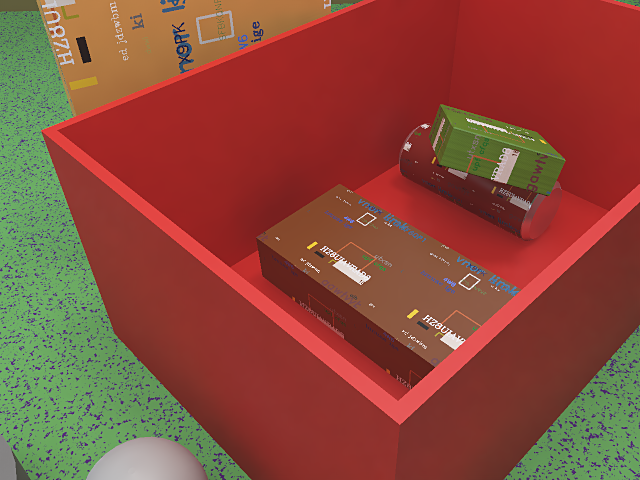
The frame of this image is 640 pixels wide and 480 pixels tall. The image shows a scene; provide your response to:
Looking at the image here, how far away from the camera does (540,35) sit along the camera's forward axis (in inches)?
20.37

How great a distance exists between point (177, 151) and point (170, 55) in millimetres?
70

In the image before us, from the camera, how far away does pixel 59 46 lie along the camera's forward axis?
0.40m

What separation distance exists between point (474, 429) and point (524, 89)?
0.37m

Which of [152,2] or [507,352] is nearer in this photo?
[507,352]

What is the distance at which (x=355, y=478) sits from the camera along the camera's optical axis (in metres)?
0.26

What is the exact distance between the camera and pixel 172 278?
306mm

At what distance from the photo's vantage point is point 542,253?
510 millimetres

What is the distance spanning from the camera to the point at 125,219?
316 mm

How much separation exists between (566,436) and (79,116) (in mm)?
345

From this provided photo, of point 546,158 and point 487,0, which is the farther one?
point 487,0

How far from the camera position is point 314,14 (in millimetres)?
465

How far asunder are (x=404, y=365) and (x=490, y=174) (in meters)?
0.15

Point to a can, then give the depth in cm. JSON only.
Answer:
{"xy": [478, 192], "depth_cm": 51.4}

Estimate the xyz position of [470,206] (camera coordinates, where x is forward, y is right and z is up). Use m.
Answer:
(0.527, 0.124, 0.028)

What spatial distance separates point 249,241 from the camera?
1.674ft

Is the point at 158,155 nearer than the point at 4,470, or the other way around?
the point at 4,470

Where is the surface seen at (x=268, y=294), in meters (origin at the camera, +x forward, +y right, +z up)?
(0.485, -0.039, -0.041)
